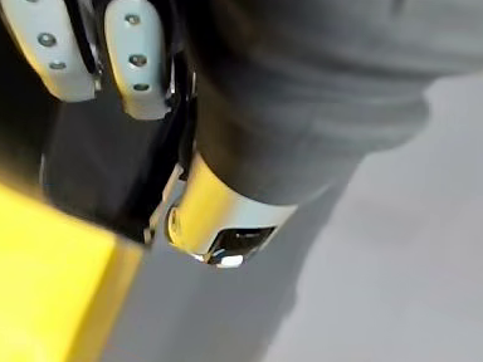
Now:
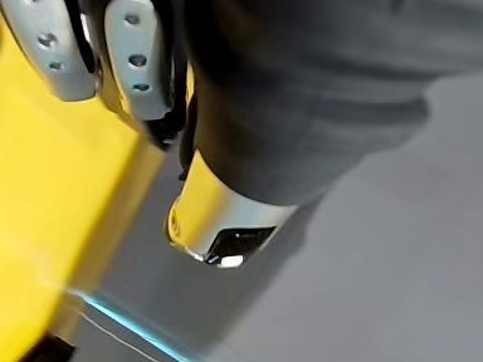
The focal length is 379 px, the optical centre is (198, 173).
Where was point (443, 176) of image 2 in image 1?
[413, 227]
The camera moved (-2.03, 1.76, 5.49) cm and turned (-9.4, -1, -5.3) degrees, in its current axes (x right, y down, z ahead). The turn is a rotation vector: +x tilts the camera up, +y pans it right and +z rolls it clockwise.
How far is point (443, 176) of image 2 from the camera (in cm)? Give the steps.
In image 1: (413, 227)
Lens distortion: small
Corrected for the turn = (413, 227) rotated by (9.4, 1, 5.3) degrees = (416, 185)
Parallax in x = 416 - 443 = -27 px
Pixels from centre = 416 - 198 = 218 px
Depth = (focal length * move right - pixels from centre * move ahead) / parallax = (379 * (-2.03) - 218 * 5.49) / (-27) = (-769.37 - 1196.82) / (-27) = -1966.19 / (-27) = 72.8 cm
